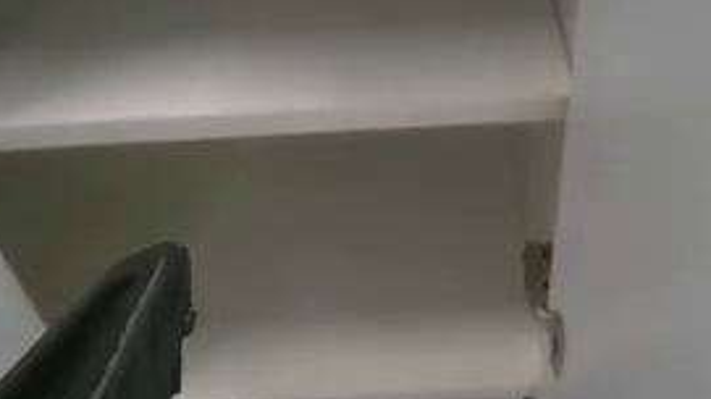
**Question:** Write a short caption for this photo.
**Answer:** Inside an empty white cupboard

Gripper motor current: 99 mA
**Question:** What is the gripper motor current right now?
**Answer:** The gripper motor current is 99 mA.

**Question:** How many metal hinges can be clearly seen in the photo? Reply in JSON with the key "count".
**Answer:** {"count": 1}

**Question:** Please compute the straight-line distance between the point at (119,192) and the point at (620,169). (Unit: millimeters)
**Answer:** ~555 mm

**Question:** Give the depth of the cupboard shelf located at (253,101) relative to the camera. (Unit: millimeters)
**Answer:** ~508 mm

**Question:** Tell me which of the point at (119,192) and the point at (617,234) sits nearer to the lens.
**Answer:** the point at (617,234)

**Question:** Estimate, in the real 3D scene, the distance from the point at (617,234) to the cupboard shelf located at (253,101). (Unit: millimeters)
**Answer:** ~219 mm

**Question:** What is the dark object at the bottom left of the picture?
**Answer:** It is a finger of the gripper that the camera is mounted on.

